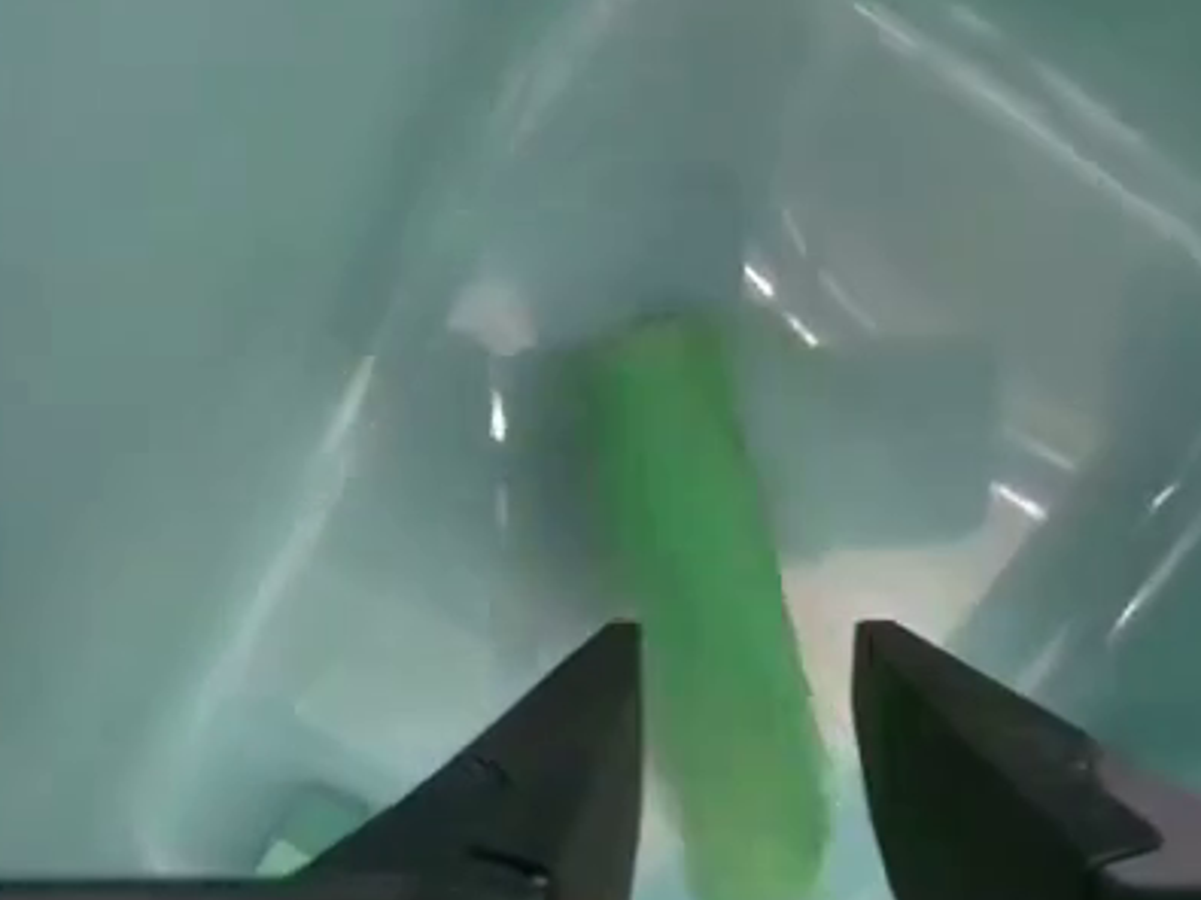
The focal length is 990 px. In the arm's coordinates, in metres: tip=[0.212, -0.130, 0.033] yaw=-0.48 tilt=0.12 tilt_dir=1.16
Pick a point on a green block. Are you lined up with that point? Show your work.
Green block: pixel (700, 652)
Going straight down, the gripper lands at: (756, 587)
Error right in the picture ≈ -0.008 m
Error up in the picture ≈ -0.009 m
Picture right, in the arm's axes = (cos(yaw), sin(yaw)) = (cos(-0.48), sin(-0.48)) = (0.887, -0.462)
Picture up, in the arm's axes = (-sin(yaw), cos(yaw)) = (0.462, 0.887)
Move = error right · picture right + error up · picture up = -0.008 · (0.887, -0.462) + (-0.009) · (0.462, 0.887) = (-0.011, -0.004) m
Target = tip + move = (0.212, -0.130) + (-0.011, -0.004) = (0.201, -0.134) m
Length of the move = √((-0.011)² + (-0.004)²) = 0.012 m
Lined up (within 0.02 m)? 0.012 < 0.02, so yes
